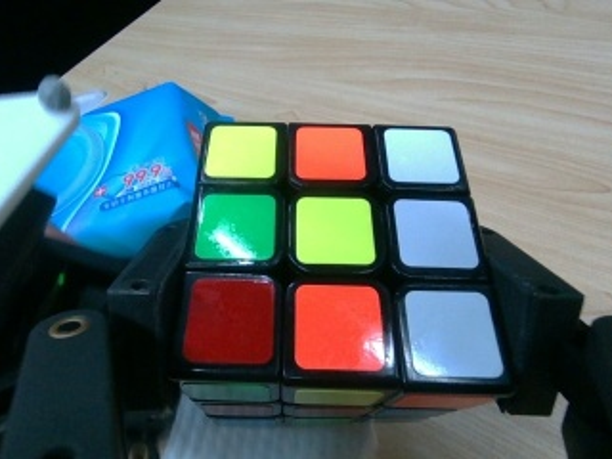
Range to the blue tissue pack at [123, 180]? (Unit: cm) 19.8cm
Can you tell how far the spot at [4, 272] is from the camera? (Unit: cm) 8.3cm
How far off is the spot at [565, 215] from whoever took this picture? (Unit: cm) 21.1cm
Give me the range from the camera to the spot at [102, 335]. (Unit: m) 0.061m
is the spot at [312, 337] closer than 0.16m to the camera yes
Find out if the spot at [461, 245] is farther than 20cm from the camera no
